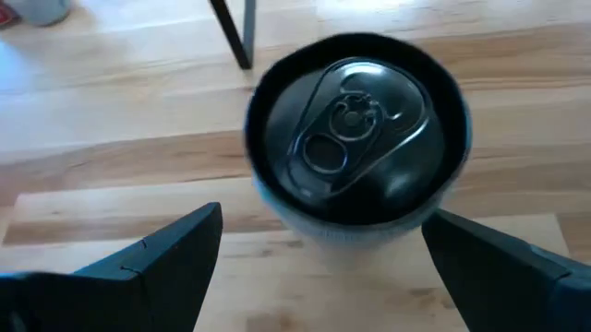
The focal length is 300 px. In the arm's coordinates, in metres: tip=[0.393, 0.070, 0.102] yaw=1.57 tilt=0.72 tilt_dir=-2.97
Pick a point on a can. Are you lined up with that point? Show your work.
Can: at (355, 138)
Where the gripper would land, going straight down: (330, 216)
Offset right in the image ≈ 0.010 m
Offset up in the image ≈ 0.022 m
Image right, in the arm's axes = (cos(yaw), sin(yaw)) = (cos(1.57), sin(1.57)) = (0.001, 1.000)
Image up, in the arm's axes = (-sin(yaw), cos(yaw)) = (-1.000, 0.001)
Move = offset right × image right + offset up × image up = 0.010 × (0.001, 1.000) + 0.022 × (-1.000, 0.001) = (-0.022, 0.010) m
New position = tip + move = (0.393, 0.070) + (-0.022, 0.010) = (0.371, 0.080) m
Distance to move = √((-0.022)² + 0.010²) = 0.024 m
Lined up (within 0.02 m)? 0.024 ≥ 0.02, so no
